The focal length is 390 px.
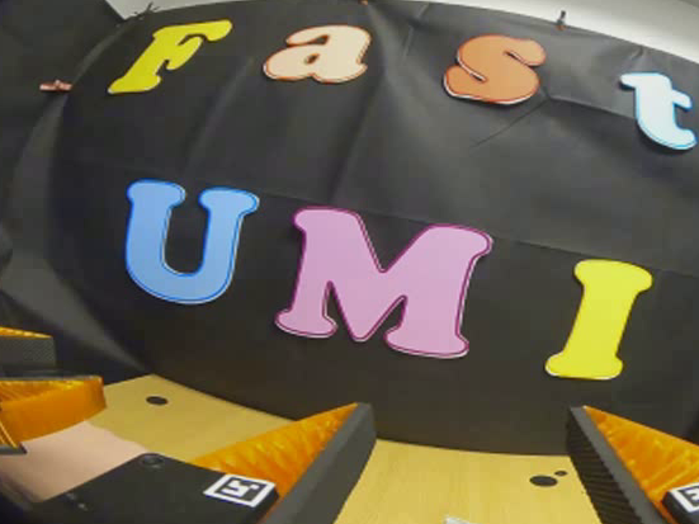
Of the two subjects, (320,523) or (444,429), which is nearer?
(320,523)

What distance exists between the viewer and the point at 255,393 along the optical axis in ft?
2.613

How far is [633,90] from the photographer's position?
1.907ft

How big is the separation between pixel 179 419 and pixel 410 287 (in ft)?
2.161

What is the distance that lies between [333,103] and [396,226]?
320 millimetres

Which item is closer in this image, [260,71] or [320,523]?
[320,523]

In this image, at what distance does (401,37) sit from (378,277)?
0.593 meters

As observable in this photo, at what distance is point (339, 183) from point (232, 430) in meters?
0.655

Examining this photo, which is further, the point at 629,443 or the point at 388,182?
the point at 388,182

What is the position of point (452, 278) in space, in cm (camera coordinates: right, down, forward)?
(18.3, 3.3, 67.2)

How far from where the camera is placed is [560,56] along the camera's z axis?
62.2cm

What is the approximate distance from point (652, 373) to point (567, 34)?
35.49 inches

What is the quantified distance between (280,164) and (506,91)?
477 mm

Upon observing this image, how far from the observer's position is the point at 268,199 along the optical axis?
74.8cm

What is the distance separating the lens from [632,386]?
0.591 meters

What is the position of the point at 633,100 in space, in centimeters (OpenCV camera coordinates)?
(57.0, -42.1, 58.4)

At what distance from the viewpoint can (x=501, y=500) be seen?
55.7cm

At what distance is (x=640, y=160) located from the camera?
57.7 centimetres

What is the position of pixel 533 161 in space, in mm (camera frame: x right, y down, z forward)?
(328, -218, 633)

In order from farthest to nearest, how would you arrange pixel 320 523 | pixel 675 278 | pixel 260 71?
pixel 260 71 → pixel 675 278 → pixel 320 523

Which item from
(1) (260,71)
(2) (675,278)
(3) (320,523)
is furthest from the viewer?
(1) (260,71)

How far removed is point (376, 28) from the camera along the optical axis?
0.707 metres

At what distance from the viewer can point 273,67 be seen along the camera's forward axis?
0.737m
